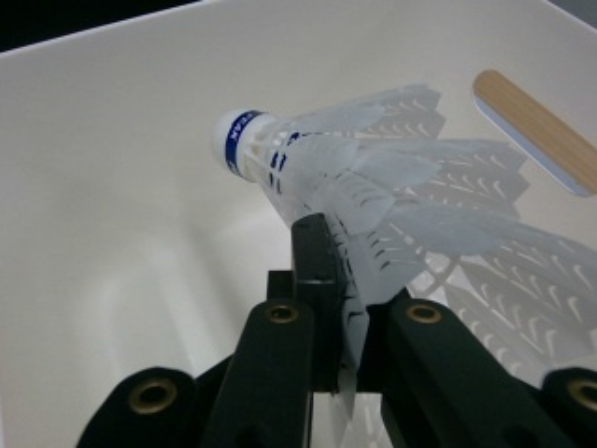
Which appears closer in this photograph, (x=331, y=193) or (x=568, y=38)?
(x=331, y=193)

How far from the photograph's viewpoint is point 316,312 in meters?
0.08

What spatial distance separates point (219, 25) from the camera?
0.577ft

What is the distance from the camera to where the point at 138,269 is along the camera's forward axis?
251 millimetres

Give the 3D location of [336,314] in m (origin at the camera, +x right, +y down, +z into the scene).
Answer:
(0.008, 0.018, 0.081)

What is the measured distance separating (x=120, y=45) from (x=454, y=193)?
0.14m

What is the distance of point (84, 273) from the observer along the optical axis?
0.23 metres

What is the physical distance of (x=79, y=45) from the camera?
15.5 cm

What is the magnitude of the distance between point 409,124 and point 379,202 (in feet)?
0.24

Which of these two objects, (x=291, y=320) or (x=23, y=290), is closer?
(x=291, y=320)

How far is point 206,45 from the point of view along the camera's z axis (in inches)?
7.12

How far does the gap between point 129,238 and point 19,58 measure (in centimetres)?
11.6

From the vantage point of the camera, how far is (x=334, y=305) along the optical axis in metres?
0.08

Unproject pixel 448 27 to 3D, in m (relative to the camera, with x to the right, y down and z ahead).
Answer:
(0.080, -0.105, 0.215)

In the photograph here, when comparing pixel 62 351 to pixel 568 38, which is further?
pixel 62 351

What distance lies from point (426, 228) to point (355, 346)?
0.04 metres

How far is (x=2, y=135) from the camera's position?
16.3 cm

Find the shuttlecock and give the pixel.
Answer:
[385, 200]
